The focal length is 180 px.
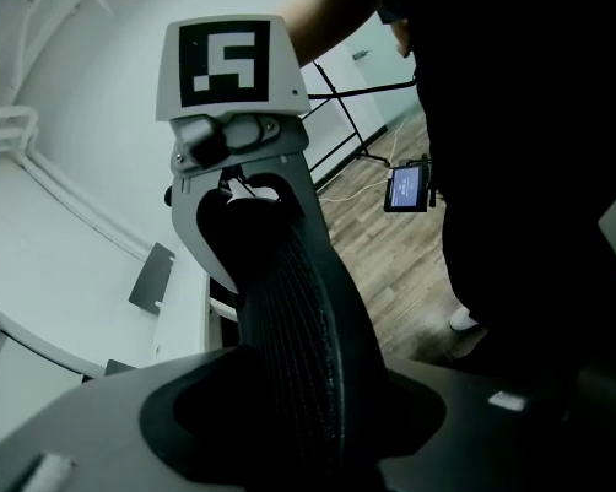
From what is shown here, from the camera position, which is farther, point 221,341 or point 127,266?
point 221,341

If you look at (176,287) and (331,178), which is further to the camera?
(331,178)

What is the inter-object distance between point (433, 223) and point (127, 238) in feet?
8.383

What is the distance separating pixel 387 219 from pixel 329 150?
1.134 m

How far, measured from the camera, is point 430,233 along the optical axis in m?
1.176

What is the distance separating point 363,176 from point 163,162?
202.2 centimetres

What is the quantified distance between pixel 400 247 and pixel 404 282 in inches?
10.83

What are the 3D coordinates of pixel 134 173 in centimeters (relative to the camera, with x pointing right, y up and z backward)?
(-161.6, 71.7, -127.8)

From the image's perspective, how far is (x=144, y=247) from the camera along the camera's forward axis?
4.655 feet

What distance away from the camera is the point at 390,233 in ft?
4.471

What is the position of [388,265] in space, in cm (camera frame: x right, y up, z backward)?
(55.7, -13.1, -123.2)

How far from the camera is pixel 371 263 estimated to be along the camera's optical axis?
1320mm

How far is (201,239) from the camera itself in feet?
0.439

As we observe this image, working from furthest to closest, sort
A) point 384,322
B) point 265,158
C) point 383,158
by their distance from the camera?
point 383,158 → point 384,322 → point 265,158

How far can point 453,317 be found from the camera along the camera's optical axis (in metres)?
0.808

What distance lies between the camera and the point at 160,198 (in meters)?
1.501

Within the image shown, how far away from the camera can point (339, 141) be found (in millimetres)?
2028

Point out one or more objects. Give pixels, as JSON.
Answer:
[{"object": "ribbed mesh backrest", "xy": [297, 340]}]
